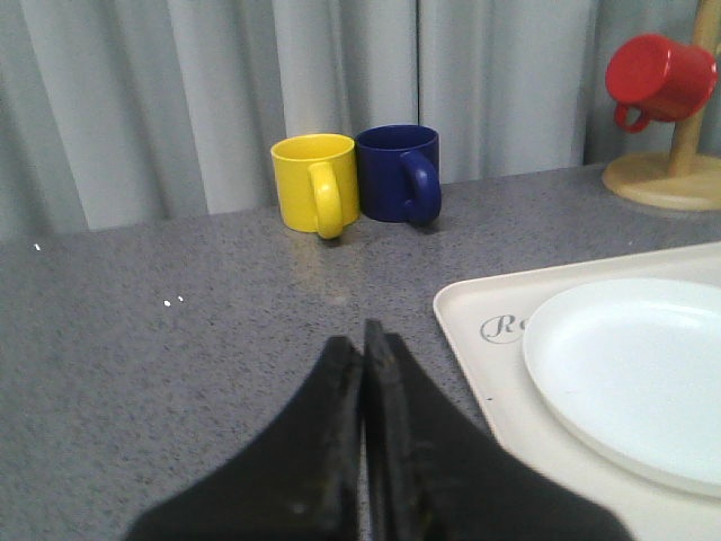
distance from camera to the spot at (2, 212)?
631 mm.
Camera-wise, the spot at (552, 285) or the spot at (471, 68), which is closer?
The spot at (552, 285).
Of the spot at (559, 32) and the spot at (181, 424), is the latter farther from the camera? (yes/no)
No.
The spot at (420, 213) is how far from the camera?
553 mm.
